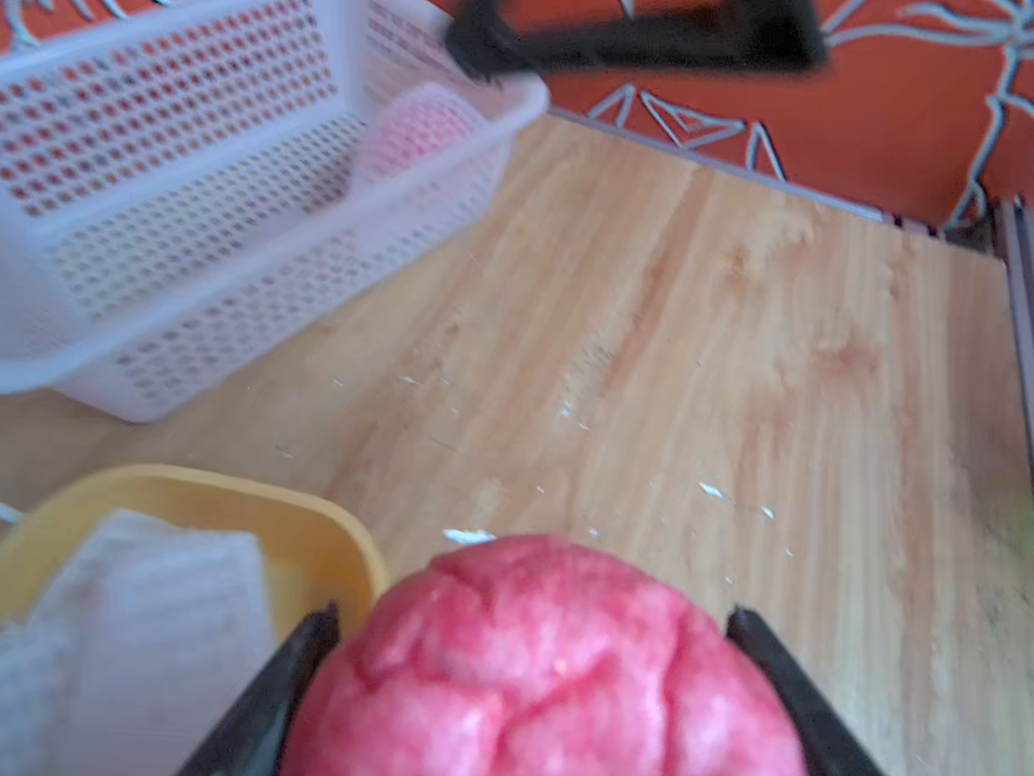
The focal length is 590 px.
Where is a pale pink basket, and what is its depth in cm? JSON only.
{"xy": [110, 216], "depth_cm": 42.5}
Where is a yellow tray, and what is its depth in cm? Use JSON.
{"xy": [325, 564], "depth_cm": 27.7}
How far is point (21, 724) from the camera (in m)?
0.173
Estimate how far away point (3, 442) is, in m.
0.331
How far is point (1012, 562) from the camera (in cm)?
32.6
